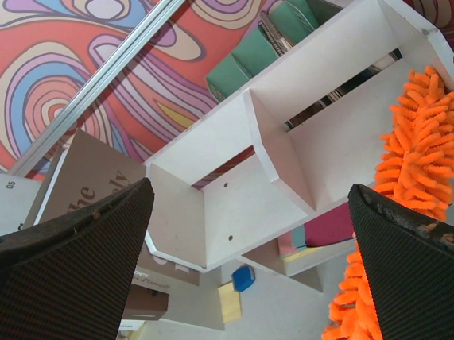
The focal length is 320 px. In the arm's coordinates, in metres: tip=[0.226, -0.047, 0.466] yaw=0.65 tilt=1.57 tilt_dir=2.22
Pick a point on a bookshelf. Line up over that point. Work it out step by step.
Bookshelf: pixel (300, 172)
Spot straight below the gripper: (399, 293)
Gap right in the picture ≈ -0.079 m
Gap up in the picture ≈ 0.162 m
Picture right, in the arm's axes = (cos(yaw), sin(yaw)) = (cos(0.65), sin(0.65)) = (0.796, 0.605)
Picture up, in the arm's axes = (-sin(yaw), cos(yaw)) = (-0.605, 0.796)
Move = gap right * picture right + gap up * picture up = -0.079 * (0.796, 0.605) + 0.162 * (-0.605, 0.796) = (-0.161, 0.081) m
Target = tip + move = (0.226, -0.047) + (-0.161, 0.081) = (0.065, 0.034) m
Length of the move = sqrt((-0.161)^2 + 0.081^2) = 0.180 m
Lined up before moving (within 0.02 m)? 0.180 >= 0.02, so no
